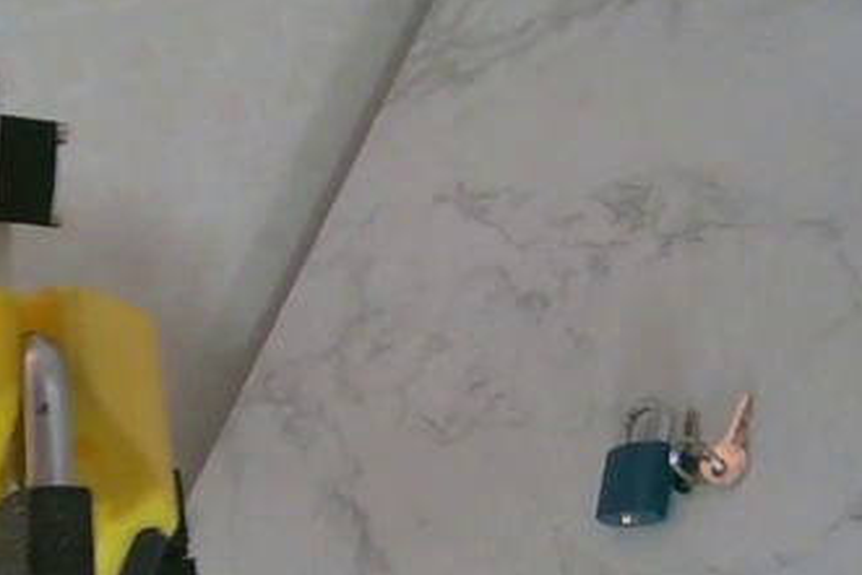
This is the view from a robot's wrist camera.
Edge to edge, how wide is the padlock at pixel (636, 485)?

2.2 cm

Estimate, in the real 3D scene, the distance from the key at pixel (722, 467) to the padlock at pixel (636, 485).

2.6 cm

